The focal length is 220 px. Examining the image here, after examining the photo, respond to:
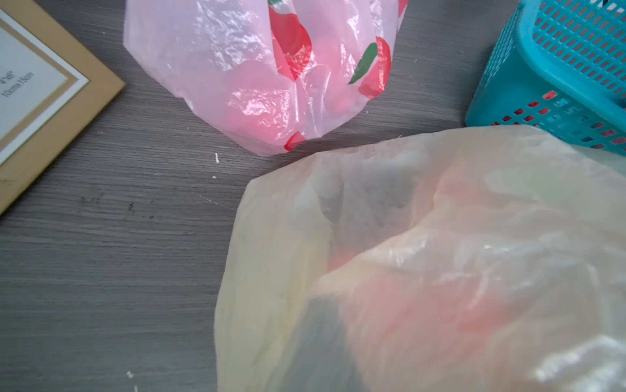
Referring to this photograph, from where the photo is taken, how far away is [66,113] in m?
0.18

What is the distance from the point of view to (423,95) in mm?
269

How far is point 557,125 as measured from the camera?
0.626ft

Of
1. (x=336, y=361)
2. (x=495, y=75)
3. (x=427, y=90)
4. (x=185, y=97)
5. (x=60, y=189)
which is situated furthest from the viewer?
(x=427, y=90)

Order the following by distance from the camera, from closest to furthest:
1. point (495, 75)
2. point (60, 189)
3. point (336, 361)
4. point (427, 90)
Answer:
point (336, 361) < point (60, 189) < point (495, 75) < point (427, 90)

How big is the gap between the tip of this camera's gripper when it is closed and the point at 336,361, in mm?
30

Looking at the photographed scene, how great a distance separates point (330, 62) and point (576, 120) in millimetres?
204

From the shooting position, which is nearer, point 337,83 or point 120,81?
point 337,83

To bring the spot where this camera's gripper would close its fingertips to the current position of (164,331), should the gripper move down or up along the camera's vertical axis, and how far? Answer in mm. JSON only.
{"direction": "down", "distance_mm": 47}

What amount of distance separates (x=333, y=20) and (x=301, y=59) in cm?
3.0

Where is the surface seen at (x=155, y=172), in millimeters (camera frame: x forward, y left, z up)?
(191, 142, 14)

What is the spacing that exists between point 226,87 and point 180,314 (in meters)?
0.16

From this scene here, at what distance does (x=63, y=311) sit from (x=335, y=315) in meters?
0.19

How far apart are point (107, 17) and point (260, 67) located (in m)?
0.23

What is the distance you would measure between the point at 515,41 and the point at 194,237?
29.3 cm

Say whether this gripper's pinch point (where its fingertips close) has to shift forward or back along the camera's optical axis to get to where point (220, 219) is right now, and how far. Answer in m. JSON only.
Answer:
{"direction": "forward", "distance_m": 0.094}

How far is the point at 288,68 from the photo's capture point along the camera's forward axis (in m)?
0.15

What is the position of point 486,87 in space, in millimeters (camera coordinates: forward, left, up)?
(226, -174, 98)

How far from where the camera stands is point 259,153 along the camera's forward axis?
19.9 centimetres

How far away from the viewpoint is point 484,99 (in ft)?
0.75

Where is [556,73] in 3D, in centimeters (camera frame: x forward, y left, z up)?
(15.6, -17.1, 7.7)

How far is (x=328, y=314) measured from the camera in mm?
86

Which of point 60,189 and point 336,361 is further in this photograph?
point 60,189

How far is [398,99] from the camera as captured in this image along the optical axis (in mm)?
261

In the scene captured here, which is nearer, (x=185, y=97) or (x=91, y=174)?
(x=185, y=97)

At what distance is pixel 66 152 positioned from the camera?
0.18 metres

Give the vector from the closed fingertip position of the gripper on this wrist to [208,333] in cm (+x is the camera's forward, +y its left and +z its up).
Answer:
(6.8, 8.2, -5.1)
